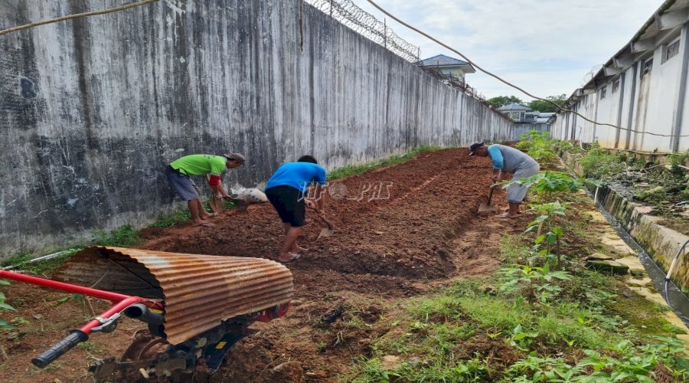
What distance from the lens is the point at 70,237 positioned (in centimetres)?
465

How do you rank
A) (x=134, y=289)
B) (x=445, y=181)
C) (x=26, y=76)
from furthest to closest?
(x=445, y=181)
(x=26, y=76)
(x=134, y=289)

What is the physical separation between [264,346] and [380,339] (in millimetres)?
782

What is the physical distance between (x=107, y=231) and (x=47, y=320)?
2.11 metres

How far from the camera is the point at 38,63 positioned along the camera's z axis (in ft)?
14.0

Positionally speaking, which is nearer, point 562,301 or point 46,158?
point 562,301

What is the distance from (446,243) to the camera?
4902mm

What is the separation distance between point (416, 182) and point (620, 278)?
6.57 metres

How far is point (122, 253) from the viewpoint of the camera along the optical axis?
1878 millimetres

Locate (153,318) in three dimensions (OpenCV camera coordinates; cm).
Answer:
(-87, 58, 184)

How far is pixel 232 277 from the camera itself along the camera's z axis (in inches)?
84.7

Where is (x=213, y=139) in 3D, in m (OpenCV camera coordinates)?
(-2.18, -0.88, 6.73)

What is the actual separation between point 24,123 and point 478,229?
5594 millimetres

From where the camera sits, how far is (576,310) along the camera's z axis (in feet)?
9.31

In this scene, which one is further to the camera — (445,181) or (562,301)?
(445,181)

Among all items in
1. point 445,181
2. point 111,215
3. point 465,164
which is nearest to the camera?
point 111,215

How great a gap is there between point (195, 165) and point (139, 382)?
3.92m

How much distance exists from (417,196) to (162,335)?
619 centimetres

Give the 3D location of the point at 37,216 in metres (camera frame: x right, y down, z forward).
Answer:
(-3.30, 0.27, 4.33)

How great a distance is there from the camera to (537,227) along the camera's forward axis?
4.87 m

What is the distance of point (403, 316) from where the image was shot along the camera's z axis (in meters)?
3.00

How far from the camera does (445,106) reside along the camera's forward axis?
22109 mm

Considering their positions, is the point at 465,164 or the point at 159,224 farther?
the point at 465,164
